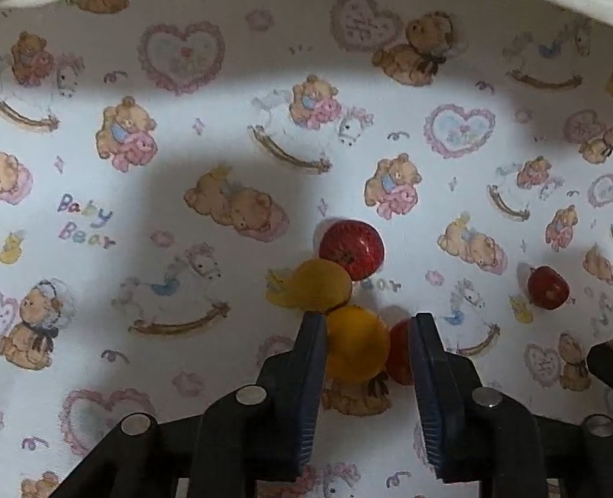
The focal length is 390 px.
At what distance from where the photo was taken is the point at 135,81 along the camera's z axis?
140mm

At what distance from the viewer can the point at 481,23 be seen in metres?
0.12

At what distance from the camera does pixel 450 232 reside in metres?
0.20

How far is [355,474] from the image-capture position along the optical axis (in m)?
0.12

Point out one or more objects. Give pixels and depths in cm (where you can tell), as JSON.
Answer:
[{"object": "orange fruit", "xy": [355, 340], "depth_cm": 13.3}, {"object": "red fruit", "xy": [399, 351]}]

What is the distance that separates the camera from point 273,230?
0.18m

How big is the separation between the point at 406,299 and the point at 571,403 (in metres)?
0.11

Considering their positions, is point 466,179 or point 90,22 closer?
point 90,22

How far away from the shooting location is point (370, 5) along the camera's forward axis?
12.3 cm

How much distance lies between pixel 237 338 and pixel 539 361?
6.02 inches

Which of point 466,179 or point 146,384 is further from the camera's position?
point 466,179

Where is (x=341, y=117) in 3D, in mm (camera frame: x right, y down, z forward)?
(15, -58, 164)

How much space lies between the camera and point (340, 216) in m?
0.19

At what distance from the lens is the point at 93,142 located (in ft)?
0.50

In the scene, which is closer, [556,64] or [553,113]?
[556,64]

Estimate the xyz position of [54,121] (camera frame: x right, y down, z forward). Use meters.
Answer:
(-0.118, -0.054, 0.142)

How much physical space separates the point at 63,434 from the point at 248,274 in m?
0.10
